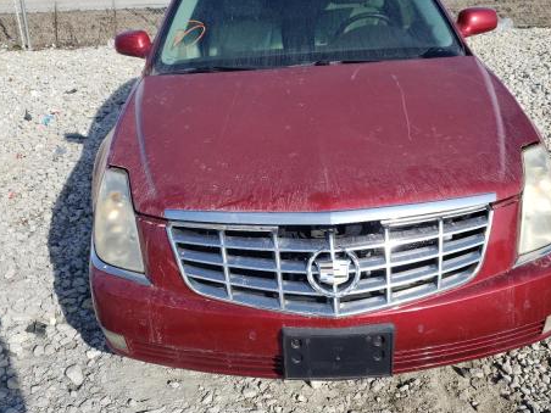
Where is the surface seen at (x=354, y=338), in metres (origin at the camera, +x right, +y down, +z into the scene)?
(0.26, 0.44, 2.10)

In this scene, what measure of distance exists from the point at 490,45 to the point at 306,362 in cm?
746

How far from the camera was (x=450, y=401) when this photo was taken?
102 inches

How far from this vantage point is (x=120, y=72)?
7970 millimetres

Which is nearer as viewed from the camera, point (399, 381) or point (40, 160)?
point (399, 381)

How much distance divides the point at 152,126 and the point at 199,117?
204mm

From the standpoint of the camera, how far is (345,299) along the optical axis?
213cm

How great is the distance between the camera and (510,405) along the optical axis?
255 centimetres

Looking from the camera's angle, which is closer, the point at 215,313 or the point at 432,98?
the point at 215,313

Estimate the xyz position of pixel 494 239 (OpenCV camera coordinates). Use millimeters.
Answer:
(750, 112, 2166)

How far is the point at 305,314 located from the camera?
2.12 metres

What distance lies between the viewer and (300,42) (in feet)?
10.9

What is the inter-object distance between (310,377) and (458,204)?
30.9 inches

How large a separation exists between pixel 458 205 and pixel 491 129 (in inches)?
21.1

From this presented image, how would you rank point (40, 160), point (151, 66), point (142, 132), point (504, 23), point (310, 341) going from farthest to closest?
point (504, 23)
point (40, 160)
point (151, 66)
point (142, 132)
point (310, 341)

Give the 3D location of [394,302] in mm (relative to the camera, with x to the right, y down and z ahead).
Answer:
(399, 323, 2129)

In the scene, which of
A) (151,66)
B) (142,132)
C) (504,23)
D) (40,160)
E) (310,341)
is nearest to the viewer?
(310,341)

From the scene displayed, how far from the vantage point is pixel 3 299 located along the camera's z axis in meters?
3.36

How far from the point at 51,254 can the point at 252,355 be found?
205 cm

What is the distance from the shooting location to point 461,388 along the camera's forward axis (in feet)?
8.69

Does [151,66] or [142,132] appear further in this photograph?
[151,66]

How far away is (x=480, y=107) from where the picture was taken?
2.64 meters

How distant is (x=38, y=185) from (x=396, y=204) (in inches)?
138
